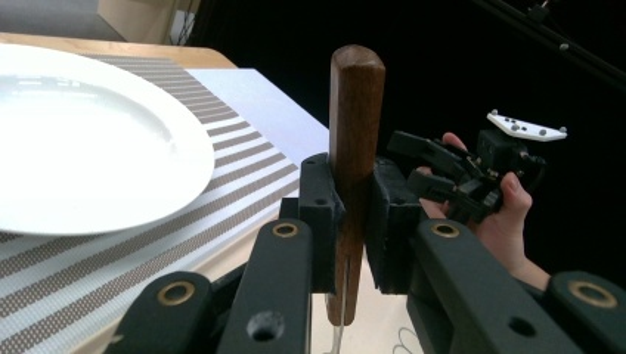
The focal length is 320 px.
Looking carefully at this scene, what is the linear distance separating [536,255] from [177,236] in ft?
3.994

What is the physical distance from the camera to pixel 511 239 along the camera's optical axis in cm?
32.3

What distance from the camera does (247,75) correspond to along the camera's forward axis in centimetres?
57.0

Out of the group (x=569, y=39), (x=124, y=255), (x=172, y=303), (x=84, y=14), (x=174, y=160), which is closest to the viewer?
(x=172, y=303)

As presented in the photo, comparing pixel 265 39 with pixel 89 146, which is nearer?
pixel 89 146

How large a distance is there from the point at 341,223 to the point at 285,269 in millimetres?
35

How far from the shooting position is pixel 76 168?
25.3 centimetres

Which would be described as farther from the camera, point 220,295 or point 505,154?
point 505,154

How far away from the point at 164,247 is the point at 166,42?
1.837 metres

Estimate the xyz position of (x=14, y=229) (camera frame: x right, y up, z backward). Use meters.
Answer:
(-0.158, -0.028, -0.168)

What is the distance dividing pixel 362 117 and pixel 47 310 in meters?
0.209

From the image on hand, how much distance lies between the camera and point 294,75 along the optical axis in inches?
49.76

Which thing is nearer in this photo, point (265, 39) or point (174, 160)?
point (174, 160)

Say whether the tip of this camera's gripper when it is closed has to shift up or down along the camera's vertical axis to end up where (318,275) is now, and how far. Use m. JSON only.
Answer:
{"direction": "down", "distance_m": 0.018}

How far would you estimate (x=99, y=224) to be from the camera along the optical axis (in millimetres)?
196

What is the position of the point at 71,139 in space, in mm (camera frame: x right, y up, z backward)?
(-205, 32, -270)

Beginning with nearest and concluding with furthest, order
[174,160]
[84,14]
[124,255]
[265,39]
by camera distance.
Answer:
[124,255]
[174,160]
[265,39]
[84,14]

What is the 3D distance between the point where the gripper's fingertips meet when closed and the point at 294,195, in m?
0.264

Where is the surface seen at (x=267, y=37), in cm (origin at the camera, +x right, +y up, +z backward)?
(-18.1, 56.3, -128.7)

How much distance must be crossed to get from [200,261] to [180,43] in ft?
5.826

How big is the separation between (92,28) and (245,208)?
2.140m

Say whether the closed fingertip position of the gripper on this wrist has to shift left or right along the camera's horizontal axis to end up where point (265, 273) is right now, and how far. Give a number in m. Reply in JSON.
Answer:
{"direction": "left", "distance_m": 0.019}

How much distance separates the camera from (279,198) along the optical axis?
14.18 inches

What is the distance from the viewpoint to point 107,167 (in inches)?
10.59

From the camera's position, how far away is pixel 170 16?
67.63 inches

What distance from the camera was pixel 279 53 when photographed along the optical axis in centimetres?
128.1

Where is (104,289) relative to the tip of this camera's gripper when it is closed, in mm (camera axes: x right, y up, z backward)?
(-142, -64, -87)
